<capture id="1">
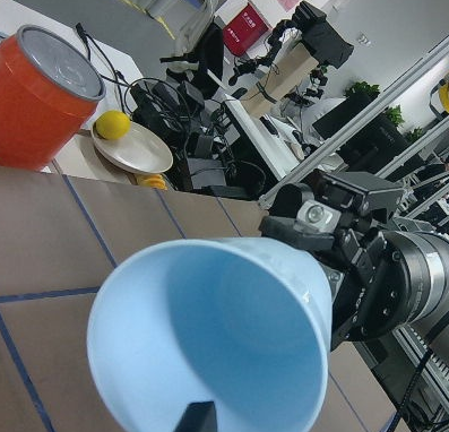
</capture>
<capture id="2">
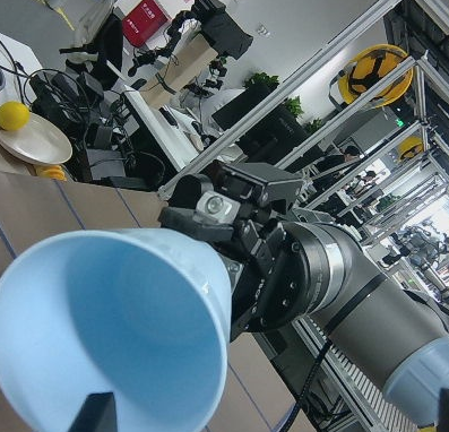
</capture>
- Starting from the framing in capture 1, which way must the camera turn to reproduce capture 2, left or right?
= right
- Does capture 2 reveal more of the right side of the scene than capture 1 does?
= yes
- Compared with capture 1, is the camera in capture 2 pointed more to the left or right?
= right
